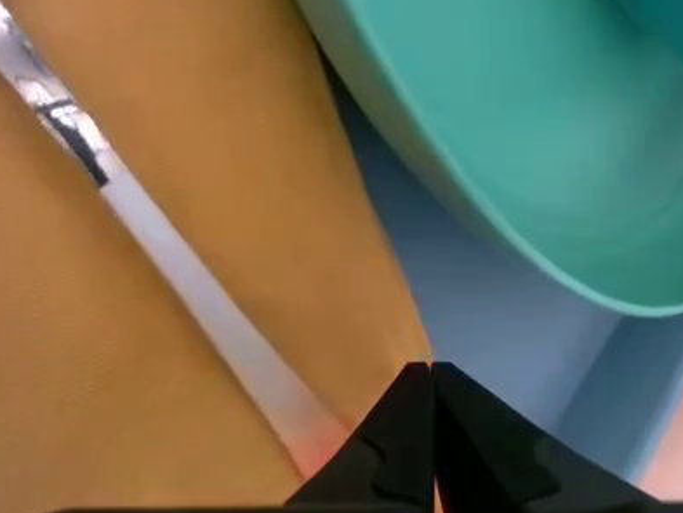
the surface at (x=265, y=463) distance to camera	10.7 centimetres
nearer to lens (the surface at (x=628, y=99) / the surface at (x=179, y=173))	the surface at (x=179, y=173)
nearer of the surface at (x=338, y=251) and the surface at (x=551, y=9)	the surface at (x=338, y=251)
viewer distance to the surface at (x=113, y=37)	9.3 centimetres
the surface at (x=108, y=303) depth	9.2 centimetres
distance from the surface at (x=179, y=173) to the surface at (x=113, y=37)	2.3 centimetres
